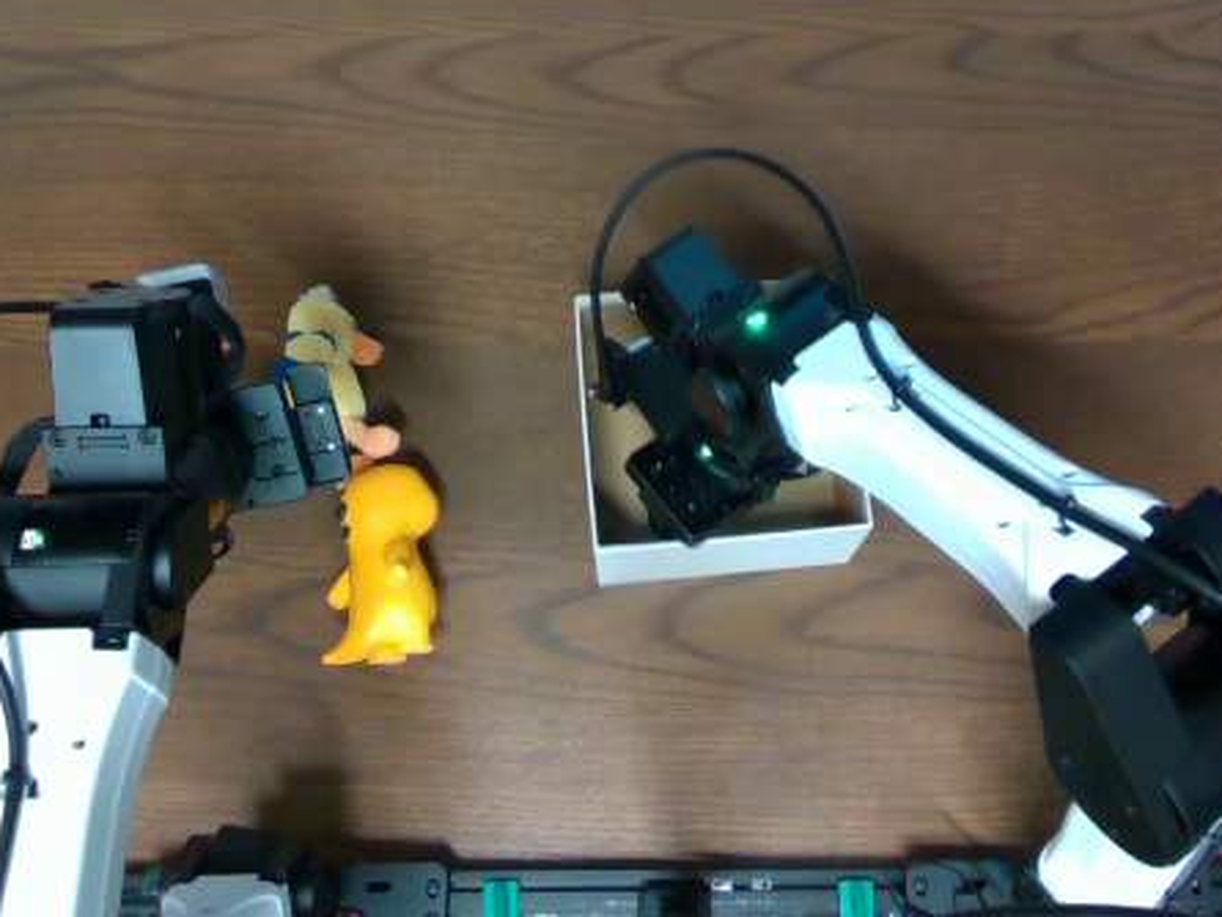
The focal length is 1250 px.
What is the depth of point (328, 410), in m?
0.673
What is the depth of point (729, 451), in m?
0.707
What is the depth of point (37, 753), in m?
0.444
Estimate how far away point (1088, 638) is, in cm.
44.0
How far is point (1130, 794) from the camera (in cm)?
46.5
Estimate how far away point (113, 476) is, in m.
0.529
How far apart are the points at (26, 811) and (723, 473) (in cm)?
41.2
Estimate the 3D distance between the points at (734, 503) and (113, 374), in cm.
37.7
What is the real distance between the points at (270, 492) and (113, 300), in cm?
15.6
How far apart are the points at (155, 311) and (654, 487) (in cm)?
32.1
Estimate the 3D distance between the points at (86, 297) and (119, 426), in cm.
6.7
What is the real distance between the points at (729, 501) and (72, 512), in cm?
39.2
